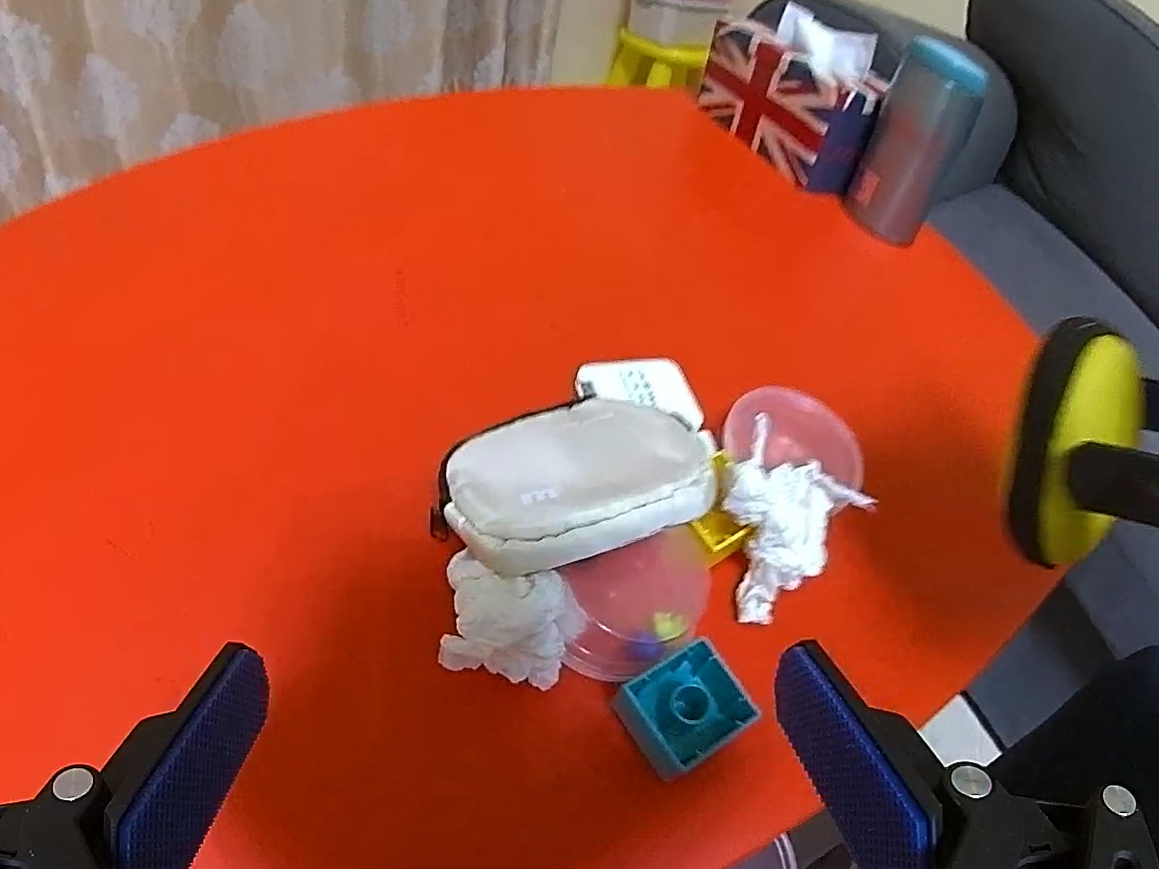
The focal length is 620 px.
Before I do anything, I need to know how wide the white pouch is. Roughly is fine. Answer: 8 cm
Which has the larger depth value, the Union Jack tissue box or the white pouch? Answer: the Union Jack tissue box
